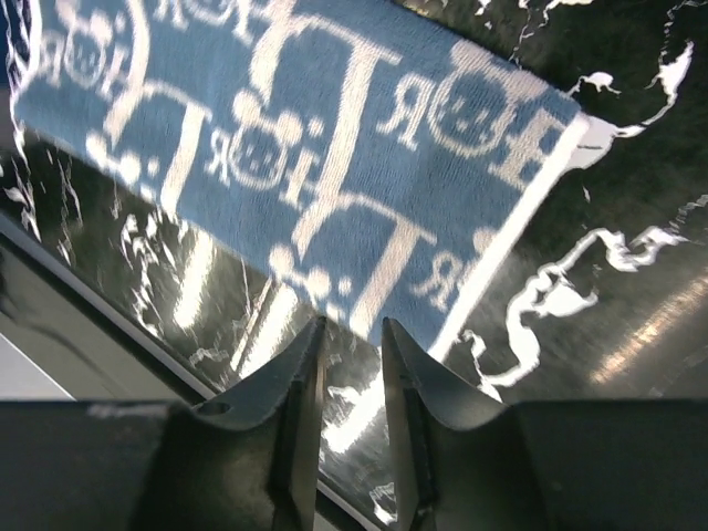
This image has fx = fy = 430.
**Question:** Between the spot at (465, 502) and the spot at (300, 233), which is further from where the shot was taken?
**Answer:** the spot at (300, 233)

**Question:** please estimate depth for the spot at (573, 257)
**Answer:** Estimated at 166 mm.

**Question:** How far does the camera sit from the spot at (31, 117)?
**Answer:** Depth: 224 mm.

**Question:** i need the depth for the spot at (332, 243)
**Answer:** I'd say 184 mm.

